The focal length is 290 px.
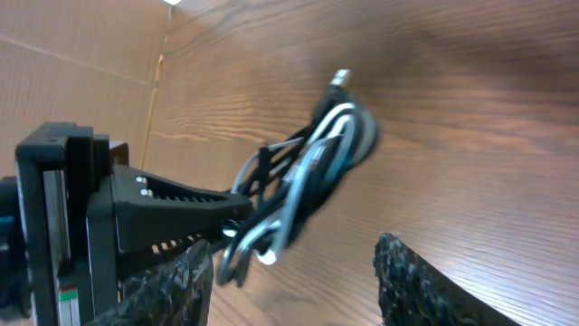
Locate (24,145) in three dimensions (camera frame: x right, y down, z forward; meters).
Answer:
(-0.085, -0.005, 0.094)

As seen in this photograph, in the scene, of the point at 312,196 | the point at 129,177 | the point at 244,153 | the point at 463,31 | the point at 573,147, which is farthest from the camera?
the point at 244,153

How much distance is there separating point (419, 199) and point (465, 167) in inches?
1.88

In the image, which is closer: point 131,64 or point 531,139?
point 531,139

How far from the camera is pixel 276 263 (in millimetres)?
382

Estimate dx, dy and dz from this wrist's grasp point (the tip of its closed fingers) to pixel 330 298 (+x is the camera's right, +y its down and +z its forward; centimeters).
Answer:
(4.8, 11.5, 22.6)

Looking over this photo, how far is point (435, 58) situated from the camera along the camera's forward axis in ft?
0.922

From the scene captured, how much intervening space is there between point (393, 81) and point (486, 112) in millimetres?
94

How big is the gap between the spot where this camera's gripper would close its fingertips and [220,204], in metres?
0.075

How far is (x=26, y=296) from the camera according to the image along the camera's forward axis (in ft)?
0.347

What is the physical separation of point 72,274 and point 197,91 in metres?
0.534

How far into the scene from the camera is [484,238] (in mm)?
234

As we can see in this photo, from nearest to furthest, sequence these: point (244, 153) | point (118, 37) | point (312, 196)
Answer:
point (312, 196), point (244, 153), point (118, 37)

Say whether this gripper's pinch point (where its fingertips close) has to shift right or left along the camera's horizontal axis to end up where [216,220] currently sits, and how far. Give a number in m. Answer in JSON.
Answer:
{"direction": "left", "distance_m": 0.036}

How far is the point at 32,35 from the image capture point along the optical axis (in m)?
0.577

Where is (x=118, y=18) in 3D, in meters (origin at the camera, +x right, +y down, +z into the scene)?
(-0.391, -0.333, 0.678)

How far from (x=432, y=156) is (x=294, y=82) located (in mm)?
213

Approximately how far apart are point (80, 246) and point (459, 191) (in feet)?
0.874

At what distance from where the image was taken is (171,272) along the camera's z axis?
0.072 metres

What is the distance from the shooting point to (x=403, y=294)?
75 millimetres

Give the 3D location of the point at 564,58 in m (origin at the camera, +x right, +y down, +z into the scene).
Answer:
(0.207, -0.077, 0.217)

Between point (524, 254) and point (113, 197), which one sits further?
point (524, 254)

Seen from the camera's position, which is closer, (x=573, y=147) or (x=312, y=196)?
(x=312, y=196)

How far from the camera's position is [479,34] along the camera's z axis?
0.258m

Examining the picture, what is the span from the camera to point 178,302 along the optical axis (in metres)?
0.069

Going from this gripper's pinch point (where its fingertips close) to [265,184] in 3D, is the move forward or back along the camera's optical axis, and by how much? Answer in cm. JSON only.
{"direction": "forward", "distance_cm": 8.2}

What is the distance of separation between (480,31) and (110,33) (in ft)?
2.401
